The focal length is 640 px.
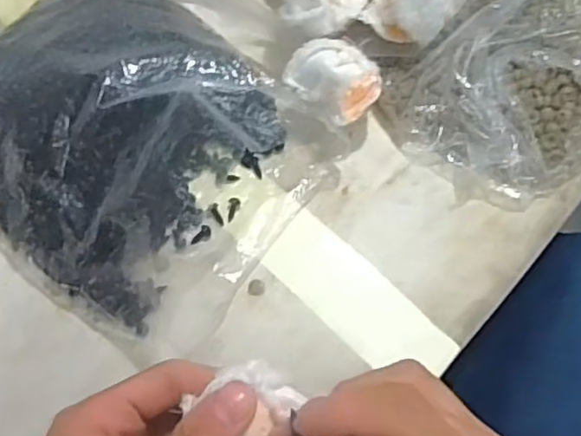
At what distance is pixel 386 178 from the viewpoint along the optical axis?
404 mm

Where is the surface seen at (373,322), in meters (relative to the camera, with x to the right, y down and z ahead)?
(0.048, 0.060, 0.375)

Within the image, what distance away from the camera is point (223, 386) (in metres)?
0.267

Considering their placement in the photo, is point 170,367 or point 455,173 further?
point 455,173

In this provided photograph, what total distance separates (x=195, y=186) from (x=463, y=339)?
18.4 centimetres

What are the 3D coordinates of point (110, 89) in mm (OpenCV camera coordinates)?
(-103, -73, 357)

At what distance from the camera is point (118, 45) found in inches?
15.22

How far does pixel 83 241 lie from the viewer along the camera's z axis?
362 mm

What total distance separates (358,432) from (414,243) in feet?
0.565

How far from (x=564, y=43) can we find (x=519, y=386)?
8.93 inches

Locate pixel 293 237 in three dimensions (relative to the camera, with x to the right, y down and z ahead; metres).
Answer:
(0.002, 0.012, 0.390)

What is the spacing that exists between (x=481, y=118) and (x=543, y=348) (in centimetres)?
16.4

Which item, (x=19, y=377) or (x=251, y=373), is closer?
(x=251, y=373)

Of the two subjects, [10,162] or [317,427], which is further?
[10,162]

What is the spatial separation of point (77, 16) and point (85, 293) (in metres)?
0.178

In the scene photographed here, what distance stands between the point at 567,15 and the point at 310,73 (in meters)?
0.183

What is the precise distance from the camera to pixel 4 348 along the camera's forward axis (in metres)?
0.373

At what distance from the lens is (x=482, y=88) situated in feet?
1.300

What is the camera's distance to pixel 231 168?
40.7cm

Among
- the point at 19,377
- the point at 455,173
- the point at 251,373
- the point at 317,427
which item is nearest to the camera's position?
the point at 317,427

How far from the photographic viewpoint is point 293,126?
0.422 m

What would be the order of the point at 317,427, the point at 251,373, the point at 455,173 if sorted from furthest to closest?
the point at 455,173, the point at 251,373, the point at 317,427

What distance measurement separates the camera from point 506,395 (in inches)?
17.00
